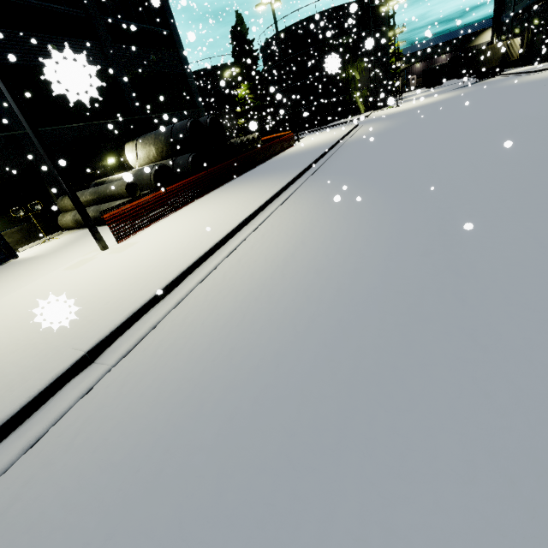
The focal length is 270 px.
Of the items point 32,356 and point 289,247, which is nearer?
point 32,356

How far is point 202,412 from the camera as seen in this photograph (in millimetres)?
2830

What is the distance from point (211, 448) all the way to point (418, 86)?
320 ft

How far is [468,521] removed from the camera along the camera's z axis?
5.44 feet

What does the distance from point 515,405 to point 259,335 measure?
102 inches

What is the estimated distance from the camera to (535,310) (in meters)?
2.86

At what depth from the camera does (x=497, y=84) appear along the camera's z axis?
2697 cm

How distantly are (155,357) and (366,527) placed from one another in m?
3.06

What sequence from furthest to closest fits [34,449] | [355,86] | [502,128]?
[355,86]
[502,128]
[34,449]

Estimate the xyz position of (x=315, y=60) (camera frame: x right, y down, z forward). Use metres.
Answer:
(5.43, -27.92, 35.81)

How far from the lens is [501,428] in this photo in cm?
203

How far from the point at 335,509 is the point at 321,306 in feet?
7.51

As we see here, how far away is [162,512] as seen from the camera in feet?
6.96

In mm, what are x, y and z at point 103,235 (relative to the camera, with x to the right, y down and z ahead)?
(-7364, -1680, 11812)

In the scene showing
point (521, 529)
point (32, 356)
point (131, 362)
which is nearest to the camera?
point (521, 529)

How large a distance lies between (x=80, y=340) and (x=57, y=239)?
12923 mm

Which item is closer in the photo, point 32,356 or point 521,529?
point 521,529

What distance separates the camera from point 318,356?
3062mm

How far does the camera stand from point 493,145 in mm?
8602

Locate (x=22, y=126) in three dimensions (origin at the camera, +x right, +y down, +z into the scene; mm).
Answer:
(-12869, -7564, 14031)

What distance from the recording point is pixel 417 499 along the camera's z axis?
180 cm

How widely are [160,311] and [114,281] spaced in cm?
213

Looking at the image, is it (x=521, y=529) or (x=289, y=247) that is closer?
(x=521, y=529)
